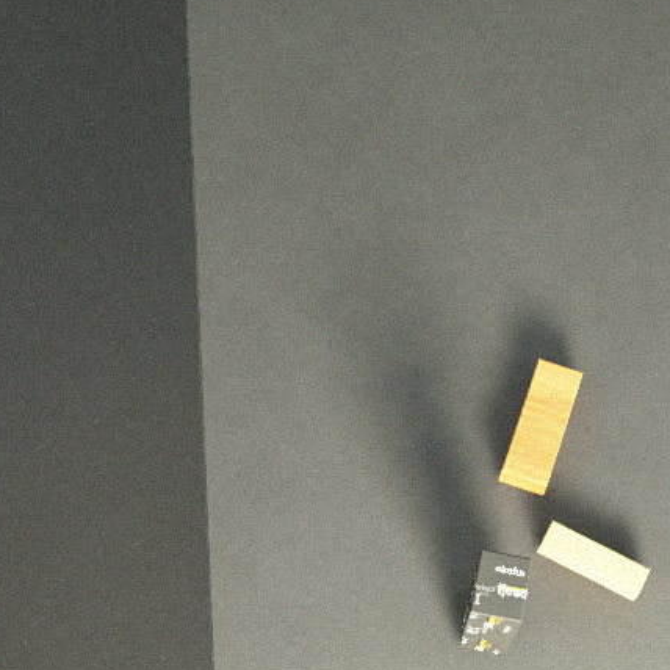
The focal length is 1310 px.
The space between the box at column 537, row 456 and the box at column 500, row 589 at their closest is 7 cm.
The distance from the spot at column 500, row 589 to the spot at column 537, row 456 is 14 cm.
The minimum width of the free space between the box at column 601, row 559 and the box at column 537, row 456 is 2 cm.
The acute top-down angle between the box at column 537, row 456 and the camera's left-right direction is 70 degrees.
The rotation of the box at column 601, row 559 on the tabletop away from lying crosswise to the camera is 29 degrees.
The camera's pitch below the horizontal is 68 degrees.
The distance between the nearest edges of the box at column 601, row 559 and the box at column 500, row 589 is 3 cm.
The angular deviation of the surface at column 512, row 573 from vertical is 90 degrees.
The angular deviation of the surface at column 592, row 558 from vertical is 89 degrees.
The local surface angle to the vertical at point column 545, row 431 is 90 degrees.
